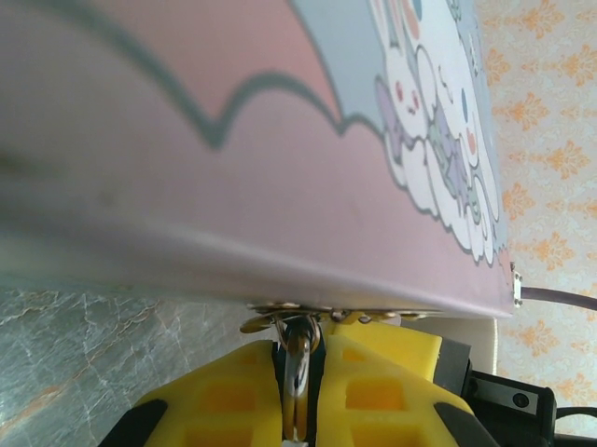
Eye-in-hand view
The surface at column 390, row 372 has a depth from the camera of 0.07 m.
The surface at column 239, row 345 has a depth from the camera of 0.24 m.
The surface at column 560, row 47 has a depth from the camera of 0.56 m.
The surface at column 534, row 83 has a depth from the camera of 0.57 m.
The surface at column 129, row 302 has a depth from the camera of 0.15 m.
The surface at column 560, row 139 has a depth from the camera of 0.56 m.
